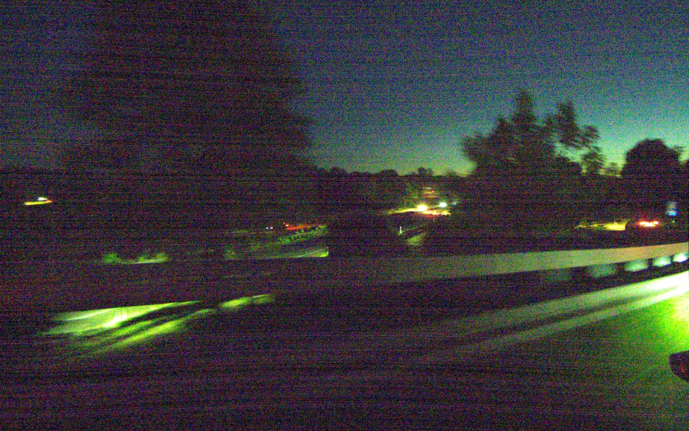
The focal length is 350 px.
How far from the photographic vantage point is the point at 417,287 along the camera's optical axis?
2.76 metres

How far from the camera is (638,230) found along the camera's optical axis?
33.8 m

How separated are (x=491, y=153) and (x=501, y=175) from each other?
2.74 feet

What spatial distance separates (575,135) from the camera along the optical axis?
35.8ft

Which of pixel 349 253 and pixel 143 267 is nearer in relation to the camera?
pixel 349 253

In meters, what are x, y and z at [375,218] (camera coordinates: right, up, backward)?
(1.92, -0.01, -23.54)

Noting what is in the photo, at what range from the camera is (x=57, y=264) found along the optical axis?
272 inches

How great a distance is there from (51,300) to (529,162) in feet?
40.8

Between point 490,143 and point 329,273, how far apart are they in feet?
26.9

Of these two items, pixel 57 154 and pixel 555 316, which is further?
pixel 57 154

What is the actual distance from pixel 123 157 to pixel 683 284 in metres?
11.9

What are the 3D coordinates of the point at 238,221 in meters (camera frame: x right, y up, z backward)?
(-6.23, -0.17, -20.22)

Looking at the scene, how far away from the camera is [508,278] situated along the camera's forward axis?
3277 mm

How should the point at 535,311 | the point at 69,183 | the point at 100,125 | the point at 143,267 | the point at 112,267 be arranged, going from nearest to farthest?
the point at 535,311
the point at 69,183
the point at 100,125
the point at 112,267
the point at 143,267

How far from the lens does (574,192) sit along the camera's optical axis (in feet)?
43.7

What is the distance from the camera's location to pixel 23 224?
697 centimetres

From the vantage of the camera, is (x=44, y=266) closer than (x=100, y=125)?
Yes

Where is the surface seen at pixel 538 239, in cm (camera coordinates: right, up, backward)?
(599, -63, -1109)

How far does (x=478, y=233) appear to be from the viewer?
1221cm

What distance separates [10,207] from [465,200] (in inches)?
469

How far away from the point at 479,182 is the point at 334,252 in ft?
39.3

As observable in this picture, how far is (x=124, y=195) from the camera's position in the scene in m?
10.4

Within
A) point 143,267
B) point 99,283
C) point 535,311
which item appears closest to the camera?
point 535,311
